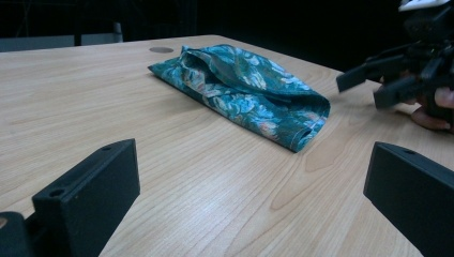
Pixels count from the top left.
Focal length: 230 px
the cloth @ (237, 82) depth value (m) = 0.280
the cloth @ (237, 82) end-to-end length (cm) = 18.0
